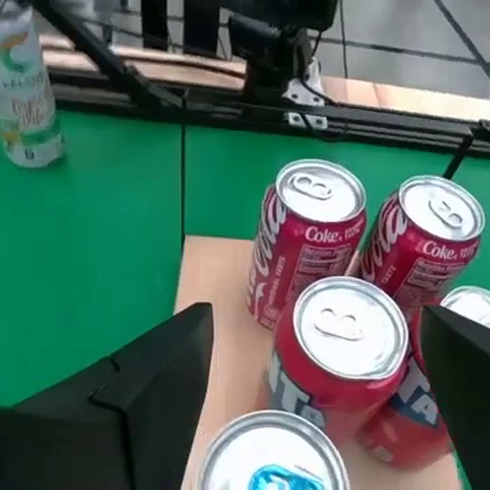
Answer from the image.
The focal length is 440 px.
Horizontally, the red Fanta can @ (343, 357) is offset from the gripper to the right.
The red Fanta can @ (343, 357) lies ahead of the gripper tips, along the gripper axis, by seven centimetres.
